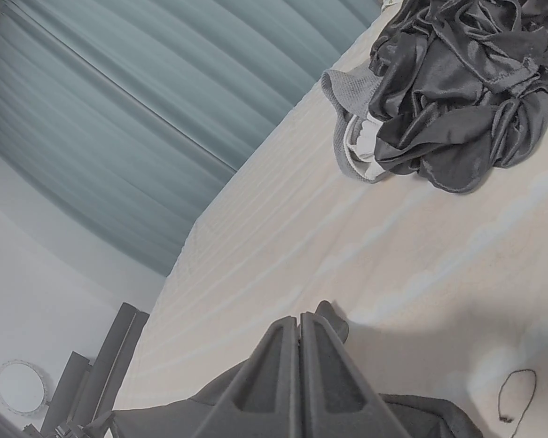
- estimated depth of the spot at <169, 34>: 1125 mm
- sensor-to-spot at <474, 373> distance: 100 mm
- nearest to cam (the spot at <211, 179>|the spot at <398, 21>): the spot at <398, 21>
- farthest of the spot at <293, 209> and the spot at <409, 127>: the spot at <293, 209>
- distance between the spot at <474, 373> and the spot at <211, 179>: 1773 mm
